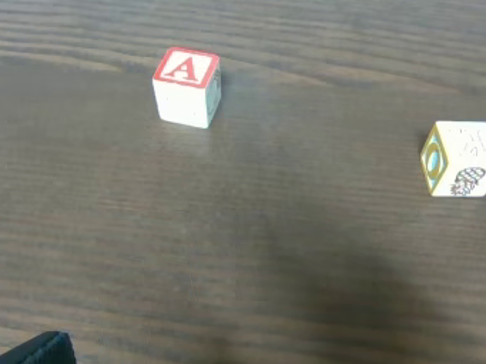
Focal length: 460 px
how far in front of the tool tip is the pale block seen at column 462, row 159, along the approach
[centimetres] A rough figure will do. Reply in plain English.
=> Depth-wise, along the approach, the pale block seen at column 462, row 159 lies in front of the fingers by 14 cm.
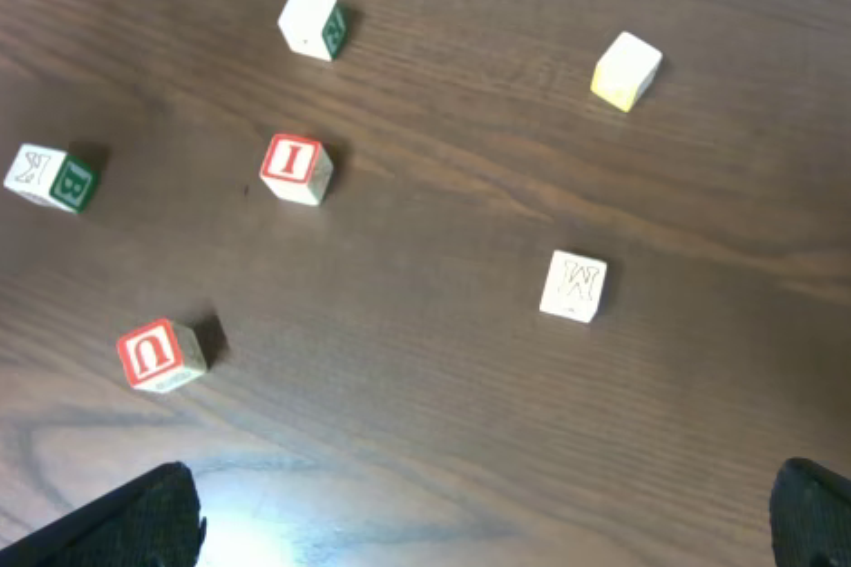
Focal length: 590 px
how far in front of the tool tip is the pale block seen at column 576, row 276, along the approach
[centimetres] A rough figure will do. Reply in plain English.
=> Depth-wise, along the approach, the pale block seen at column 576, row 276 lies in front of the fingers by 23 cm.
